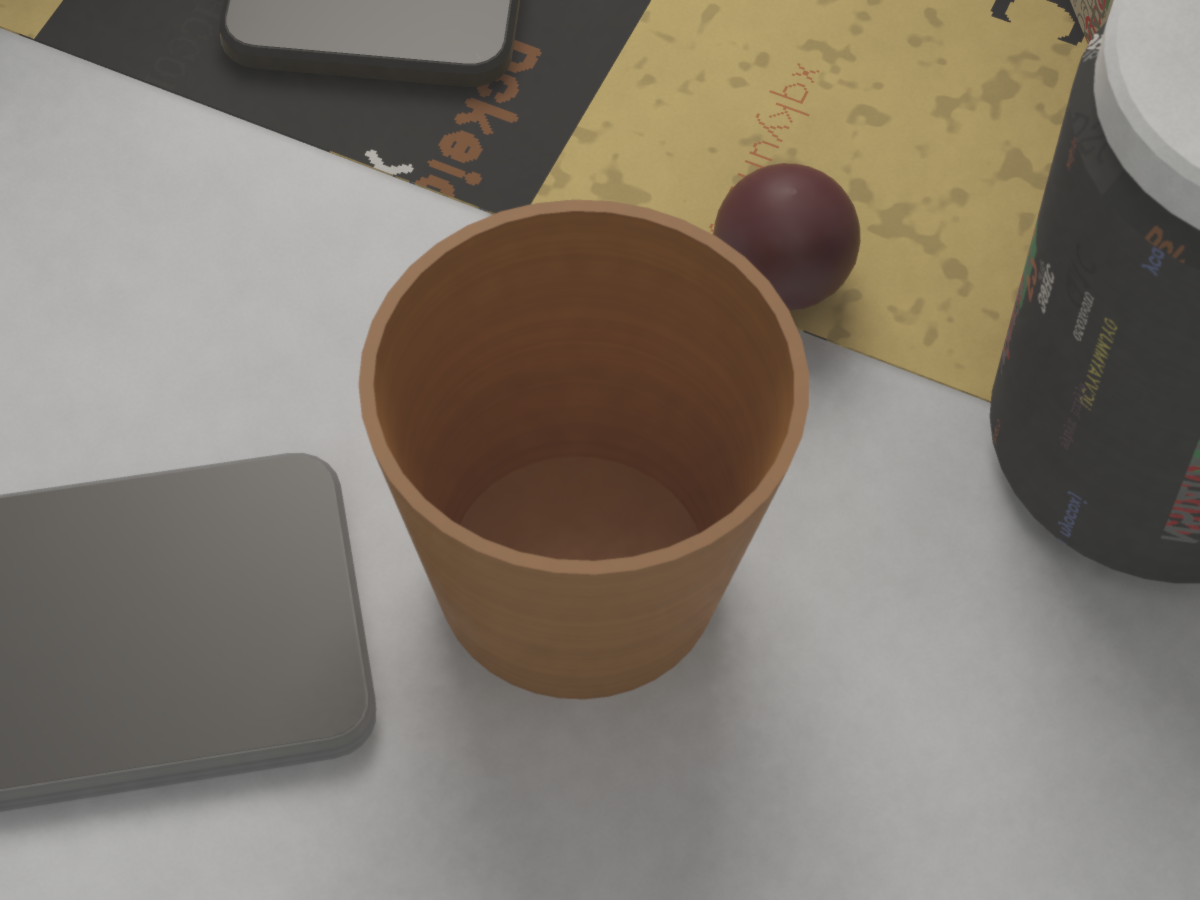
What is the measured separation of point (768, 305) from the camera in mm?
555

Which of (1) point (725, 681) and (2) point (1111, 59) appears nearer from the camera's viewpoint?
(2) point (1111, 59)

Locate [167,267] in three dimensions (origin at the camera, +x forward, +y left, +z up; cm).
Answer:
(65.3, 10.4, 4.4)

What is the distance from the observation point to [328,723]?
57.9cm

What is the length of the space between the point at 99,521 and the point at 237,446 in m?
0.039

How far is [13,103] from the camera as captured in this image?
2.228ft

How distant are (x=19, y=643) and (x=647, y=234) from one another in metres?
0.163

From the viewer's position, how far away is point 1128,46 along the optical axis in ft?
1.697

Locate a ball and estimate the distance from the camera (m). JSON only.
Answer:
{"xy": [792, 230], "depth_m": 0.622}

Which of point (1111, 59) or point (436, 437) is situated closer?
point (1111, 59)

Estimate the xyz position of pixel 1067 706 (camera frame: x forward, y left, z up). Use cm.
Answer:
(59.5, -10.3, -5.6)

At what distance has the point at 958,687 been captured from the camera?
59.7 cm

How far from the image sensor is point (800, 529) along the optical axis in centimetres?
61.8

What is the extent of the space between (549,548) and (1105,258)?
0.483 feet

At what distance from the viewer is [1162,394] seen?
54.9 centimetres

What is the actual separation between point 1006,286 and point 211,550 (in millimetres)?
202

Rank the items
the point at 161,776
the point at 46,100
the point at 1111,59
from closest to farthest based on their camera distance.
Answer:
1. the point at 1111,59
2. the point at 161,776
3. the point at 46,100

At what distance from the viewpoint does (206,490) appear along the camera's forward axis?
0.610m
